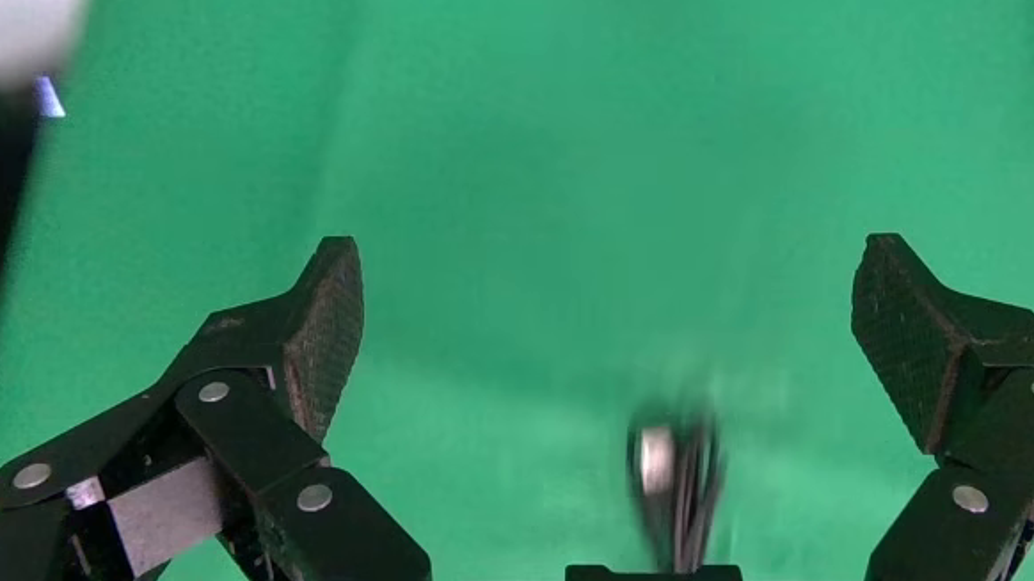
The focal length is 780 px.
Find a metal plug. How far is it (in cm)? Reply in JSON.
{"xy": [677, 469], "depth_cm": 30.4}
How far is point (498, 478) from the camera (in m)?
0.297
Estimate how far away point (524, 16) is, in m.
0.289
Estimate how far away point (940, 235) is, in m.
0.316
